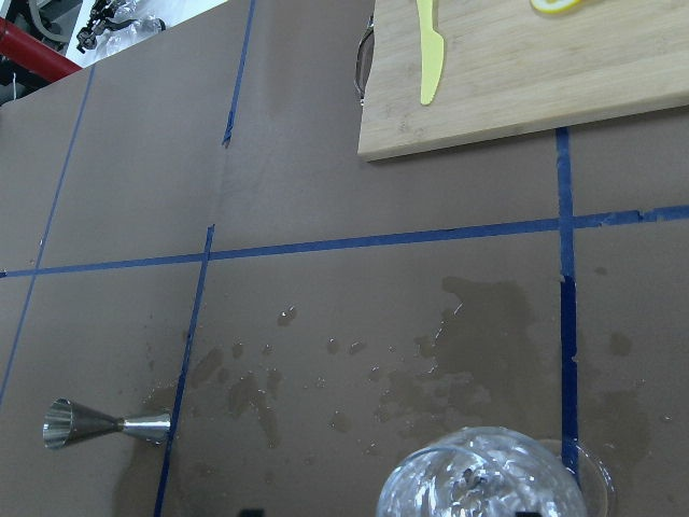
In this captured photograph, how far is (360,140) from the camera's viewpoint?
497 millimetres

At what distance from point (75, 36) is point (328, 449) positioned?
1189 mm

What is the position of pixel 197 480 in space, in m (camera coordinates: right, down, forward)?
(-0.150, 0.227, 0.503)

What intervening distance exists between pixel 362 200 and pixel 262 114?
209 mm

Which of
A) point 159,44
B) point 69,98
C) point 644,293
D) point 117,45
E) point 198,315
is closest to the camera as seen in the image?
point 644,293

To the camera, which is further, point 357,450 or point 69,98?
point 69,98

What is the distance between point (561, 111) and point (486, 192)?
0.278ft

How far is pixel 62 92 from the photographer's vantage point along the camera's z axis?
0.961 metres

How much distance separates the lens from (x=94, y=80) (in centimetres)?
90.0

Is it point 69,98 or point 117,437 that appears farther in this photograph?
point 69,98

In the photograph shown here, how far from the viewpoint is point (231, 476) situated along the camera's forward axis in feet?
1.581

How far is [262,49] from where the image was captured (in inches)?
25.84

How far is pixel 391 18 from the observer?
52.2cm

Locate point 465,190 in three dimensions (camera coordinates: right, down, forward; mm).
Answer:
(105, -59, 437)

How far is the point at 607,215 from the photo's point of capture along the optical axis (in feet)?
1.210

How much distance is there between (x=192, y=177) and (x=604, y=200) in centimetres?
49.3

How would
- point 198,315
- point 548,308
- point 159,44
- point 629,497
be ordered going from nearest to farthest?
point 629,497 < point 548,308 < point 198,315 < point 159,44

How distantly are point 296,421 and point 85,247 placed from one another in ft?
1.578

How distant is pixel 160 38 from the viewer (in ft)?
2.662

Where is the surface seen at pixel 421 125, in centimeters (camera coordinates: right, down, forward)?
(7.0, -12.2, 46.2)

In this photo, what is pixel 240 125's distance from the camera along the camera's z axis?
2.078 feet

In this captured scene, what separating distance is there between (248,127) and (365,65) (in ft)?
0.563

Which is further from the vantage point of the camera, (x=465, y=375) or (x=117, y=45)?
(x=117, y=45)
